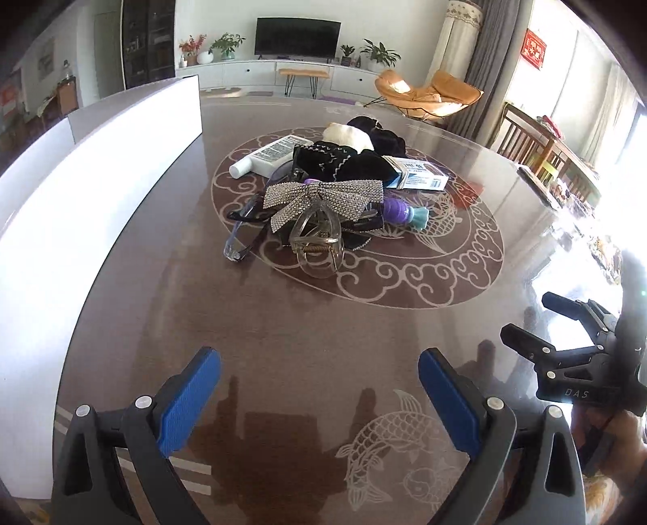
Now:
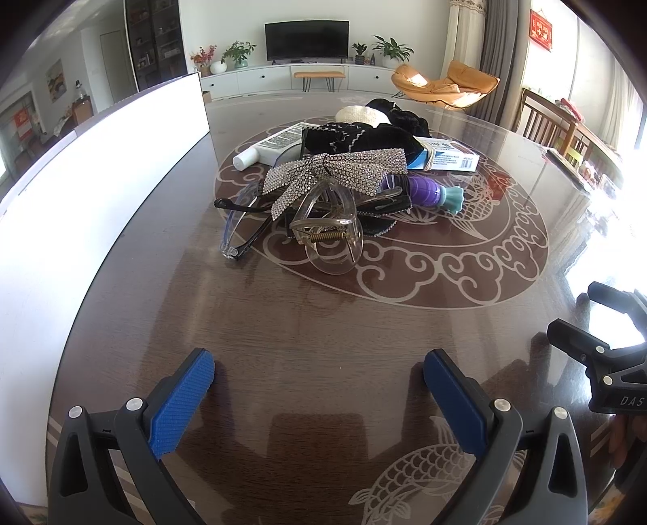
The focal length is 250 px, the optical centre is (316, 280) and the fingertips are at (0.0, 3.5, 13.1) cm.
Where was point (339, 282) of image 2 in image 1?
[321, 283]
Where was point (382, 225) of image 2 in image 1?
[359, 241]
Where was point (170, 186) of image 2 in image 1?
[167, 187]
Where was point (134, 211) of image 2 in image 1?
[134, 209]
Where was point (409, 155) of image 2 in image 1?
[384, 180]
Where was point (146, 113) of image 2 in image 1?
[147, 117]
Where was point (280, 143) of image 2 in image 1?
[273, 156]
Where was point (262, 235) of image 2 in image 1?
[259, 242]
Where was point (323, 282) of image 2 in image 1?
[309, 283]
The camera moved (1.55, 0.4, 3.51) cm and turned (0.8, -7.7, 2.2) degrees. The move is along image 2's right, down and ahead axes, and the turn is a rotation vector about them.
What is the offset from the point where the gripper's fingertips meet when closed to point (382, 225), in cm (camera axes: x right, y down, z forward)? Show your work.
Match in image 1: (359, 241)
Lens distortion: too large to triangulate
Depth by eye ≈ 13.6 cm
Right of the camera ≈ 3.7 cm
Down from the camera ≈ -3.1 cm
Offset = (right, down, depth) − fingertips = (3.7, -3.1, 13.6) − (0.0, 3.5, 13.1) = (3.7, -6.6, 0.5) cm
Would closing now pinch that exact spot? no
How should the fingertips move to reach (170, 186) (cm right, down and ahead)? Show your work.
Match in image 1: (167, 187)
Lens distortion: significant, but it mostly cancels in the depth
Corrected for the turn = (167, 187) rotated by (-0.8, 7.7, -2.2) degrees = (207, 202)
Disparity in x = 207 − 170 = 37 px
Pixels from centre = 207 − 316 = -109 px
Depth = (focal length × move right − pixels from centre × move ahead) / disparity = (250 × 1.55 − (-109) × 3.51) / 37 = (387.5 − (-382.59)) / 37 = 770.09 / 37 = 20.8 cm
Right of the camera ≈ -14.8 cm
Down from the camera ≈ -9.5 cm
Offset = (right, down, depth) − fingertips = (-14.8, -9.5, 20.8) − (0.0, 3.5, 13.1) = (-14.8, -13.0, 7.7) cm
Would closing now pinch that exact spot? no
